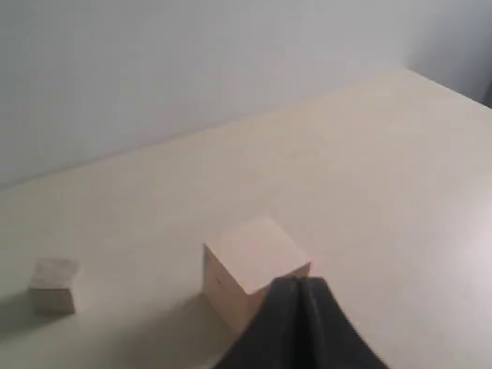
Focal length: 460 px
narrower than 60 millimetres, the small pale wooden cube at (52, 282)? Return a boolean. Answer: true
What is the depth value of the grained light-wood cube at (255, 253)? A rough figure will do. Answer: 460 millimetres
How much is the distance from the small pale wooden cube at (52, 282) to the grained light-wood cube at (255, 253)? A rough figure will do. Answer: 197 millimetres
